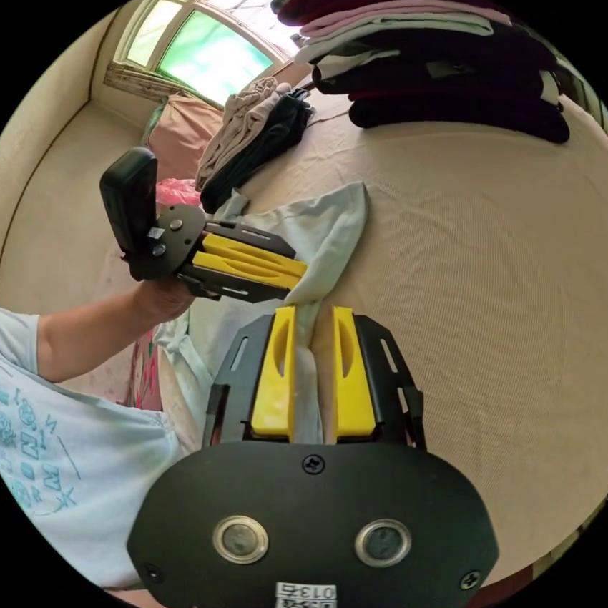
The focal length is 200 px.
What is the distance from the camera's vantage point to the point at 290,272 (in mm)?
180

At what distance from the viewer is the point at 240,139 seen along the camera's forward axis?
0.39 meters

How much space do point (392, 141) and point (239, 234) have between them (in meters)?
0.26

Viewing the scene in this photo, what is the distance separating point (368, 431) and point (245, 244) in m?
0.16

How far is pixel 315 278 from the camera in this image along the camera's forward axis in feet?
0.61

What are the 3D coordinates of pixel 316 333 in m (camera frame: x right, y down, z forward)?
(0.013, 0.030, 0.200)

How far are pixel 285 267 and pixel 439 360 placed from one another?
5.84 inches

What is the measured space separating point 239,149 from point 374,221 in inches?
17.73

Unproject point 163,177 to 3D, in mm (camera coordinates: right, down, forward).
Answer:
(-1480, -1343, 1571)

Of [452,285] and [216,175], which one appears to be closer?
[452,285]

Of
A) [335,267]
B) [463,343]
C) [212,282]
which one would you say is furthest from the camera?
[335,267]

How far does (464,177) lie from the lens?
144 mm

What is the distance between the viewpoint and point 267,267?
172 millimetres

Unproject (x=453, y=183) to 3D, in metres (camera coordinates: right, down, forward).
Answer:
(0.153, -0.126, 0.151)

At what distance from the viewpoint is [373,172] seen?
22.2cm

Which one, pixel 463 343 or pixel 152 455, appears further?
pixel 152 455

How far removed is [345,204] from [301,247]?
7.8 centimetres

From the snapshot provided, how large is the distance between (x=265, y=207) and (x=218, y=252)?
0.25 meters

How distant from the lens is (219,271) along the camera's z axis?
152 mm

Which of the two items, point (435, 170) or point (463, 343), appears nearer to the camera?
point (463, 343)

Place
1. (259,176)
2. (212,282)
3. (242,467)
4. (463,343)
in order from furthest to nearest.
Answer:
1. (259,176)
2. (212,282)
3. (463,343)
4. (242,467)

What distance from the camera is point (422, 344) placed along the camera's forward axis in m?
0.14

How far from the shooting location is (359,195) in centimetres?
21.1
